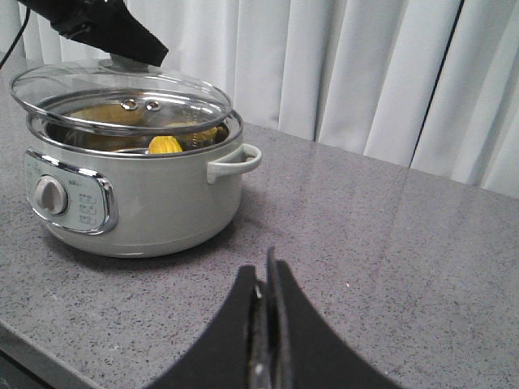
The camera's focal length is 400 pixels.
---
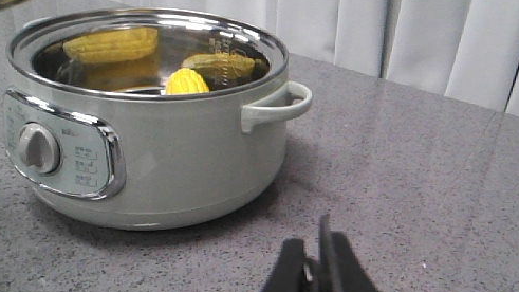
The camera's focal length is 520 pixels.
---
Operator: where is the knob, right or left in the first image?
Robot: Left
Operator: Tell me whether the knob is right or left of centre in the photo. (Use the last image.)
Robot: Left
